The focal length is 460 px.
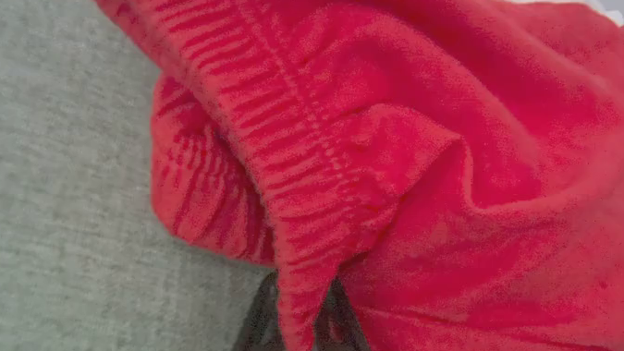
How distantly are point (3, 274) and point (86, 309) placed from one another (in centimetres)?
1.5

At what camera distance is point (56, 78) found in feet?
0.33

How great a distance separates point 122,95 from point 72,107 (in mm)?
11

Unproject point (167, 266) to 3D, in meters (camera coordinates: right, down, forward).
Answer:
(-0.029, 0.018, 0.089)

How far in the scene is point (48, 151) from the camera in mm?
92

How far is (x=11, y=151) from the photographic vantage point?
89 mm

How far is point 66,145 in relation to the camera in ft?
0.31

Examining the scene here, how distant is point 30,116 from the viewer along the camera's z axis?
9.4cm

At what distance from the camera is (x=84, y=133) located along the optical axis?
0.10 meters

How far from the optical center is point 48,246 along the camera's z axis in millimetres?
83

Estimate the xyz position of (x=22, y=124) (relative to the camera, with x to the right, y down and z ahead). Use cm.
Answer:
(-5.8, -1.0, 9.3)

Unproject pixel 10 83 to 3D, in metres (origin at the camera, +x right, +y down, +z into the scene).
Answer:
(-0.063, -0.019, 0.096)

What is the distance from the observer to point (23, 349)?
0.07 m

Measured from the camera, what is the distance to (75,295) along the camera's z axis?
0.08 metres
